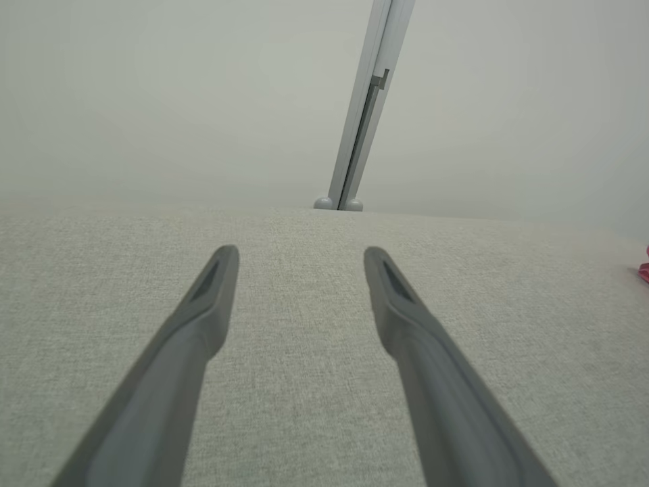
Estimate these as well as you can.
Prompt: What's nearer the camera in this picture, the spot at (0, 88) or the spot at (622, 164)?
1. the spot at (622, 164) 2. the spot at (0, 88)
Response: 2. the spot at (0, 88)

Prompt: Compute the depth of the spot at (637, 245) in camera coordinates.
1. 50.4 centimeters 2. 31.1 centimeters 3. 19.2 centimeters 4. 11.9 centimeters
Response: 1. 50.4 centimeters

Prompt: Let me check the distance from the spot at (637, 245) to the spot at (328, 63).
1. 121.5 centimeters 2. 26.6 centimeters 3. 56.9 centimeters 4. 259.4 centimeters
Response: 3. 56.9 centimeters

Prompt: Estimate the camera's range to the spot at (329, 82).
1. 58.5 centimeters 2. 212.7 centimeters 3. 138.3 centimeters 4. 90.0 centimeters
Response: 1. 58.5 centimeters

